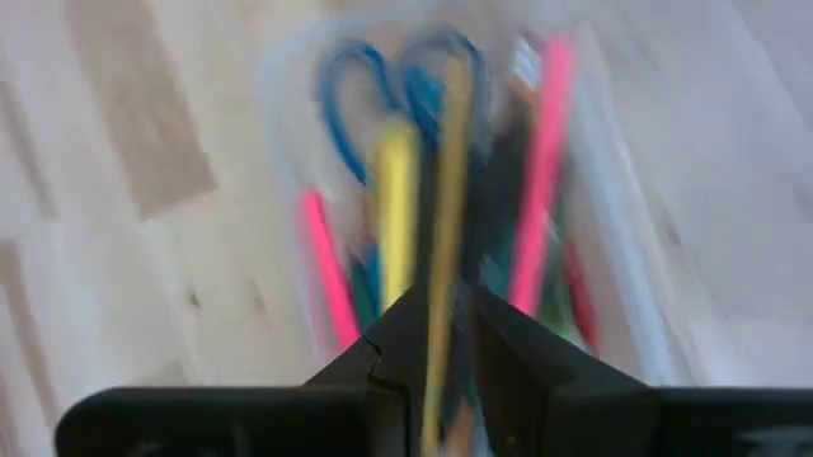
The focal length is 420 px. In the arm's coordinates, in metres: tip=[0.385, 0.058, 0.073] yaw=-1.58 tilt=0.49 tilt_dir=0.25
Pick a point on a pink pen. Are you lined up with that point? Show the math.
Pink pen: at (560, 57)
Going straight down, the gripper lands at: (455, 293)
Gap right in the image: about 0.052 m
Gap up in the image: about 0.113 m
Image right, in the arm's axes = (cos(yaw), sin(yaw)) = (cos(-1.58), sin(-1.58)) = (-0.009, -1.000)
Image up, in the arm's axes = (-sin(yaw), cos(yaw)) = (1.000, -0.009)
Move = gap right * image right + gap up * image up = 0.052 * (-0.009, -1.000) + 0.113 * (1.000, -0.009) = (0.113, -0.053) m
Goal = tip + move = (0.385, 0.058) + (0.113, -0.053) = (0.498, 0.005) m
Distance to move = sqrt(0.113^2 + (-0.053)^2) = 0.125 m
Lined up (within 0.02 m)? 0.125 >= 0.02, so no
